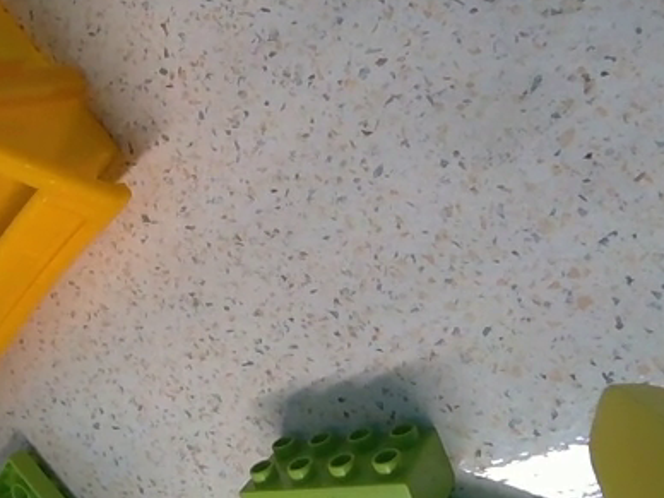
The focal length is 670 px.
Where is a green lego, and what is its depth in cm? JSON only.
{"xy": [370, 486], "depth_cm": 20.1}
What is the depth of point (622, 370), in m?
0.19
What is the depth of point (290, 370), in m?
0.25
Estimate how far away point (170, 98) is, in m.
0.25
